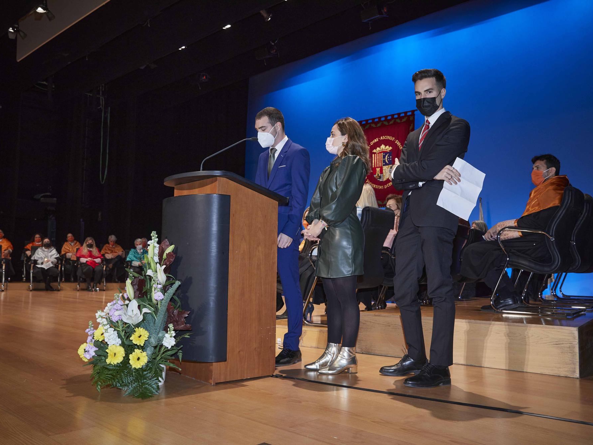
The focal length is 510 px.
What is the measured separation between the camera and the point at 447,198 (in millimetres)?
2288

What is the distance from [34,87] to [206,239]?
40.9 feet

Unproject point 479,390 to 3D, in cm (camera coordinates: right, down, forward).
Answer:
(79, 73, 224)

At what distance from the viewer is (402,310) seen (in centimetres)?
247

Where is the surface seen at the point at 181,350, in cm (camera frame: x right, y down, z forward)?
(-51, 57, 226)

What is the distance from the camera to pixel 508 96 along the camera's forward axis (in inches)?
299

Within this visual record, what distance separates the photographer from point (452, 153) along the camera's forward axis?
7.69ft

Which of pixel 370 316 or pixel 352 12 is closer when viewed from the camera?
pixel 370 316

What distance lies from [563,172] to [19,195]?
11.6m

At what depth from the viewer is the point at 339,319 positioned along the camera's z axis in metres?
2.56

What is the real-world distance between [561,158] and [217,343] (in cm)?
641

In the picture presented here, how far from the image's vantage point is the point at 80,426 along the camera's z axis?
157 cm

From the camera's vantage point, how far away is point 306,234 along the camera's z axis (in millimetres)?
2531

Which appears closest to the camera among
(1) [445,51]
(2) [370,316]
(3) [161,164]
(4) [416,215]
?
(4) [416,215]

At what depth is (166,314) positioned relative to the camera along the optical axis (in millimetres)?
2105

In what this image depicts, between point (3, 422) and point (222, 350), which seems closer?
point (3, 422)

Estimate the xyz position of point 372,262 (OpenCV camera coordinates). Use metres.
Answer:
(0.47, 0.25, 3.20)

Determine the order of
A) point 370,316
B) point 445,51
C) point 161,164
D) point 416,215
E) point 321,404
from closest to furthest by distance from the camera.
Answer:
point 321,404, point 416,215, point 370,316, point 445,51, point 161,164

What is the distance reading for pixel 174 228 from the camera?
92.8 inches

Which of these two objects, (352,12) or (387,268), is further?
(352,12)

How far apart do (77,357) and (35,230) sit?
35.9ft

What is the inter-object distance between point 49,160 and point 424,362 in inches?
494

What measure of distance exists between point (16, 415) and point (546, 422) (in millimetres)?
1758
